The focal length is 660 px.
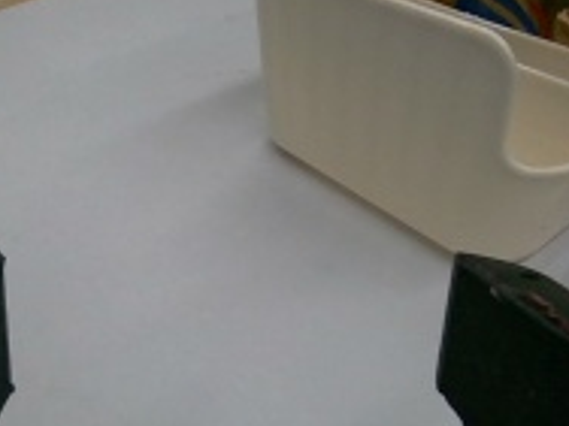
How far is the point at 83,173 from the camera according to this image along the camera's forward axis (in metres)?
0.296

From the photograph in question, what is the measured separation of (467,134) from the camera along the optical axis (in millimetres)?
222

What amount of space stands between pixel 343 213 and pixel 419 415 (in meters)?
0.097

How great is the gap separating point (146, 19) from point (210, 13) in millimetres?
41

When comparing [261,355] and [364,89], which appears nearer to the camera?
[261,355]

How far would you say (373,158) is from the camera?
0.260 metres

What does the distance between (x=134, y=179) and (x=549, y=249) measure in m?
0.170

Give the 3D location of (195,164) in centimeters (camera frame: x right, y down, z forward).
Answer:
(-4.2, -2.2, 30.4)

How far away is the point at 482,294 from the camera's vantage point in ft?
0.324

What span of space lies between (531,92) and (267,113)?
105 mm

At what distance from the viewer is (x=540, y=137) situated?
0.239 metres

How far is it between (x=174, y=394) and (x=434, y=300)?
0.326 feet

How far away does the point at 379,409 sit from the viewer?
0.208 metres

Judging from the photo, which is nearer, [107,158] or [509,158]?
[509,158]

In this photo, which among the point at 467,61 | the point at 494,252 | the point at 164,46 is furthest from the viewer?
the point at 164,46

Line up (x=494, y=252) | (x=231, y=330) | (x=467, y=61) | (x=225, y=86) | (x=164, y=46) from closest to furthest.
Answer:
(x=467, y=61) → (x=231, y=330) → (x=494, y=252) → (x=225, y=86) → (x=164, y=46)

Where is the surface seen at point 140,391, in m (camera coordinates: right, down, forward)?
(-0.047, 0.058, 0.207)

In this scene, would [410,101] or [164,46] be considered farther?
[164,46]

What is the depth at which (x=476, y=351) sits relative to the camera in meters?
0.100

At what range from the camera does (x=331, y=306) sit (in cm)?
24.0

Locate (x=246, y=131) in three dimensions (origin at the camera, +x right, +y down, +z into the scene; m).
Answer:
(-0.019, -0.040, 0.325)

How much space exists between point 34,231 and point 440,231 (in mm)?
161

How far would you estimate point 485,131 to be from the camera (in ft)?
0.708
